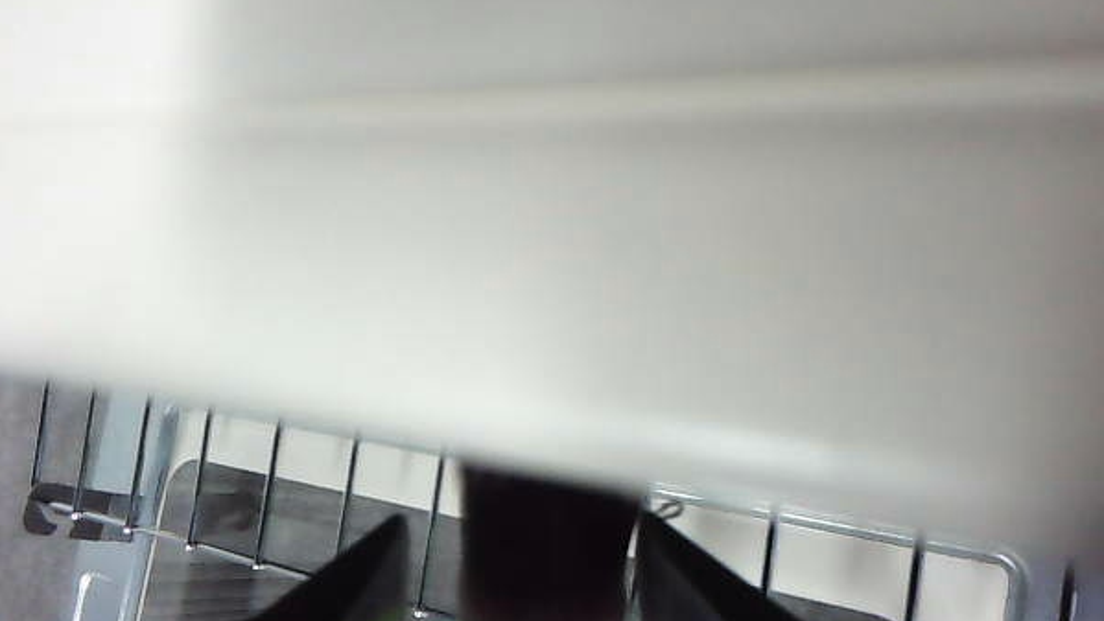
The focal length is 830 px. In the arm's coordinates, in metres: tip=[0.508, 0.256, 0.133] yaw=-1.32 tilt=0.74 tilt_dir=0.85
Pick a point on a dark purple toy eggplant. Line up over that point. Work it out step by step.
Dark purple toy eggplant: at (542, 572)
Where the gripper would land: (550, 536)
Offset right in the image: about -0.001 m
Offset up in the image: about -0.006 m
Image right, in the arm's axes = (cos(yaw), sin(yaw)) = (cos(-1.32), sin(-1.32)) = (0.248, -0.969)
Image up, in the arm's axes = (-sin(yaw), cos(yaw)) = (0.969, 0.248)
Move = offset right * image right + offset up * image up = -0.001 * (0.248, -0.969) + (-0.006) * (0.969, 0.248) = (-0.006, -0.001) m
New position = tip + move = (0.508, 0.256) + (-0.006, -0.001) = (0.502, 0.255) m
Distance to move = sqrt((-0.006)^2 + (-0.001)^2) = 0.006 m
Lined up before the move (within 0.02 m)? 0.006 < 0.02, so yes
